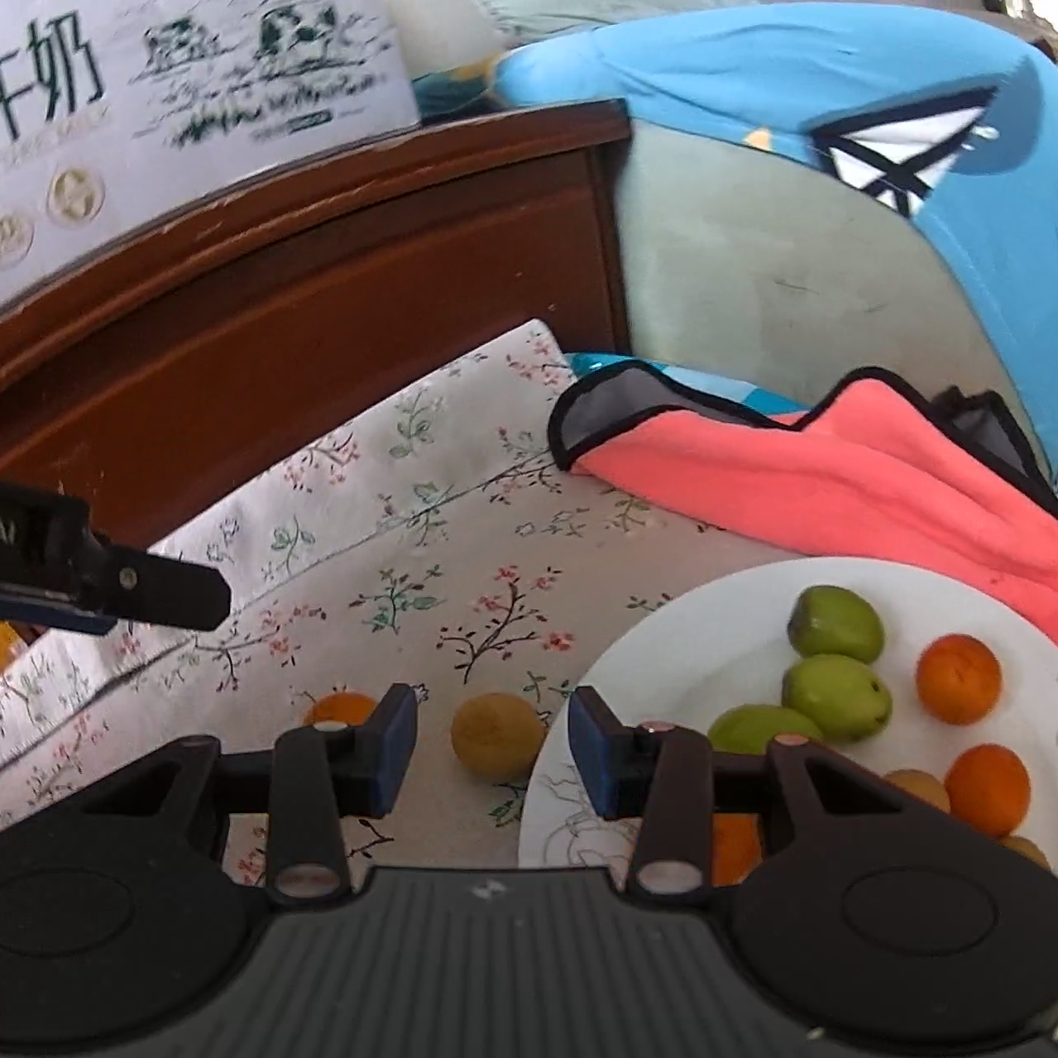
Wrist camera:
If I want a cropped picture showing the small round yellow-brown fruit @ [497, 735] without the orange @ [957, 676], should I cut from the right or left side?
right
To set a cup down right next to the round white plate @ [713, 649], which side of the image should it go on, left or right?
right
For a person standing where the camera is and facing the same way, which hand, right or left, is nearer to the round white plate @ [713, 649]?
right
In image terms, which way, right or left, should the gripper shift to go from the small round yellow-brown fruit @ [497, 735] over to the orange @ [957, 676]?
right
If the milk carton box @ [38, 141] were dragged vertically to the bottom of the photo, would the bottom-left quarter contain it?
yes
